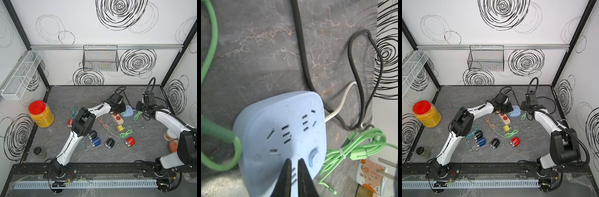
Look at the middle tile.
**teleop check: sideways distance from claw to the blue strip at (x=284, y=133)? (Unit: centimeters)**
Something like 1.0cm to the left.

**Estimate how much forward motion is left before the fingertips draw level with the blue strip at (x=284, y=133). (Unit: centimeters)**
0.9cm in the pointing direction.

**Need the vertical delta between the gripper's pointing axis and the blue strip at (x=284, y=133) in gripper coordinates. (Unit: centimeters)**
Moving 2.2cm up aligns it.

